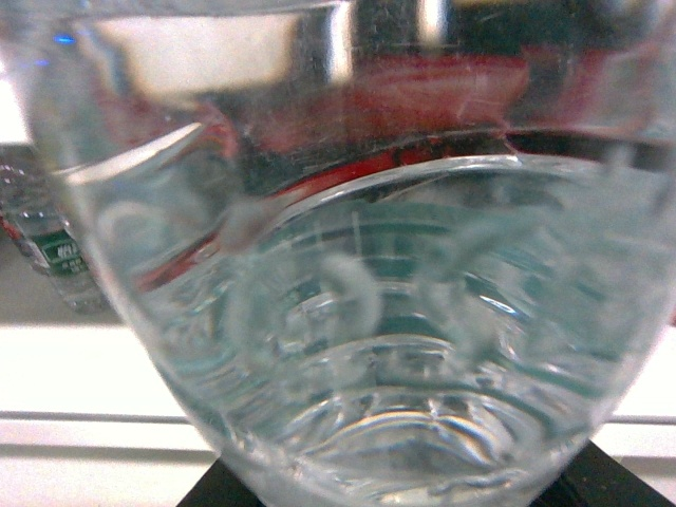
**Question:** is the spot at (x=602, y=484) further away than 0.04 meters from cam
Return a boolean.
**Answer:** true

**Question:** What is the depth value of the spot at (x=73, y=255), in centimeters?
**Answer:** 42.5 centimeters

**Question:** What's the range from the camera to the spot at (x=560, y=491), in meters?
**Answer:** 0.061 meters

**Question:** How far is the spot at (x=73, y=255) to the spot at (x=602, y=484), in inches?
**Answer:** 19.1 inches

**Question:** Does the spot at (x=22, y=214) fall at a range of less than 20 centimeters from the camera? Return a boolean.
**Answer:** false

